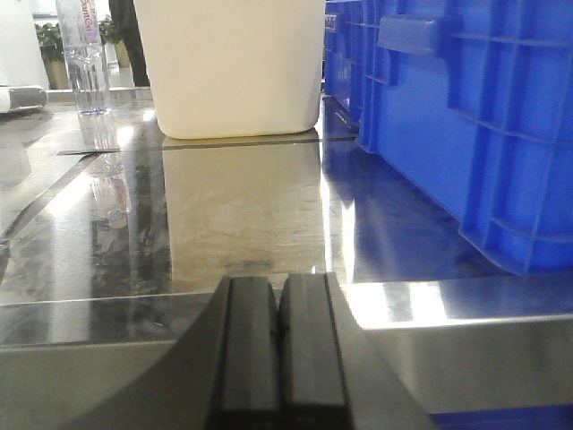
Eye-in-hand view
> When you look at this photo, can you tell me which of the two, the point at column 444, row 207 or the point at column 226, row 143, is positioned farther away from the camera that took it?
point at column 226, row 143
> When you look at this photo, can you tell me which of the two, the point at column 465, row 188 or the point at column 145, row 322, is positioned farther away from the camera that took it?
point at column 465, row 188
> When you look at this photo, can you tell me which of the two, the point at column 409, row 342 or the point at column 453, row 97, is positioned farther away from the camera that took it?
point at column 453, row 97
> Range to the point at column 180, row 130 (m)? No need to be exact. Number only.
0.58
> Please compute the straight-line distance between the point at column 409, row 342 and the point at column 453, row 97. In m, please. No need to be exact. Number only.
0.18
> Estimate, in the real 3D scene, the distance from the point at column 444, row 207 to the point at column 145, row 322. In m, please. No need to be exact. Number only.
0.24
> How far are the point at column 180, row 130 and the point at column 465, row 188 from each other (m)? No need to be exact. Number only.
0.38
